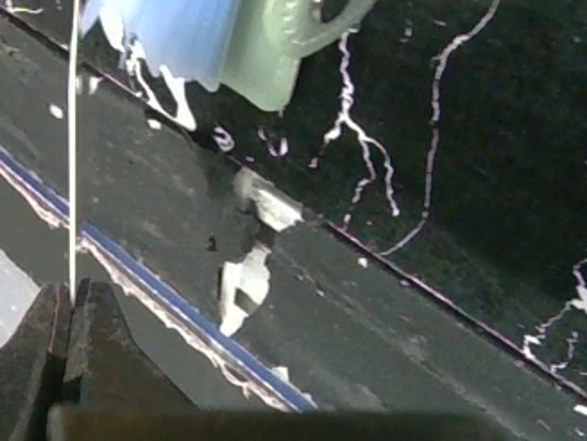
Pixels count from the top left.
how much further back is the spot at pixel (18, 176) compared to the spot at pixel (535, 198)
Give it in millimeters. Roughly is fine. About 130 mm
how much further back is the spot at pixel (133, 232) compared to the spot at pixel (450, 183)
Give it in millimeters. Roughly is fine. About 89 mm
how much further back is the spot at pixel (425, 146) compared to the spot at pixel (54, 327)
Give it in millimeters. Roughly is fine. About 55 mm
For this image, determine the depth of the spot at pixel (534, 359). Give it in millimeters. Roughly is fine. About 171 mm
